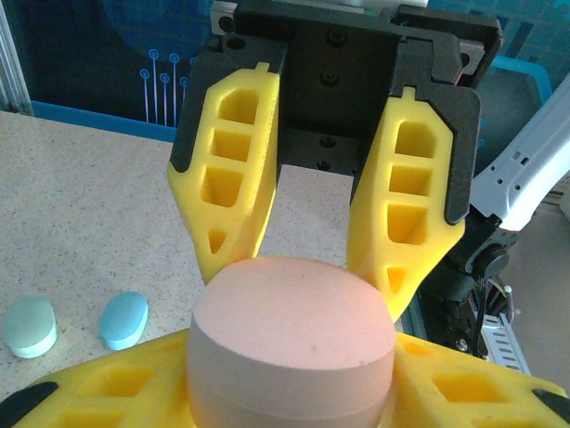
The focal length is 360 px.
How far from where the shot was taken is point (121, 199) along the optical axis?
528mm

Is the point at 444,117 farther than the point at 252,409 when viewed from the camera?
Yes

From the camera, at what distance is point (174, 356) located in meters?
0.072

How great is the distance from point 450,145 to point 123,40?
68.0cm

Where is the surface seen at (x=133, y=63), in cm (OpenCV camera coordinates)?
(-27.3, -27.0, 64.9)

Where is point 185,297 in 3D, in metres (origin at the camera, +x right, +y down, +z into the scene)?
(-0.116, 0.097, 0.420)

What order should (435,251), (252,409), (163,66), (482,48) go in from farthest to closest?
(163,66)
(482,48)
(435,251)
(252,409)

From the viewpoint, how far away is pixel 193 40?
2.015 feet

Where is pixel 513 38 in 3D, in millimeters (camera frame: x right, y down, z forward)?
(368, -282, 573)

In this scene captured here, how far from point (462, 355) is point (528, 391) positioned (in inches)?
0.52

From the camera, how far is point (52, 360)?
0.342m

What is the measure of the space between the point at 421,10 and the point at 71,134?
2.192 ft

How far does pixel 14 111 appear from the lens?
69.0 cm

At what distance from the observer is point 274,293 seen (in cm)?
7.2

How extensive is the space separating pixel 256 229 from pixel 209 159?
0.98 inches

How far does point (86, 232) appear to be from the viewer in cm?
47.0

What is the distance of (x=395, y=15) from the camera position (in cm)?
11.5

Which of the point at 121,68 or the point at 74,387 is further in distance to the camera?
the point at 121,68

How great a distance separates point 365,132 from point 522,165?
0.992 feet

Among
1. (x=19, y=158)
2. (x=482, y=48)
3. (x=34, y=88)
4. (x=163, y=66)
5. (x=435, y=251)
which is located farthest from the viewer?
(x=34, y=88)

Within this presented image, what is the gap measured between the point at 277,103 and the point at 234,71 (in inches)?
0.58

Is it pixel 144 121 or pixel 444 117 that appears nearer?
pixel 444 117

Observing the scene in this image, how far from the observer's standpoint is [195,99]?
0.100m
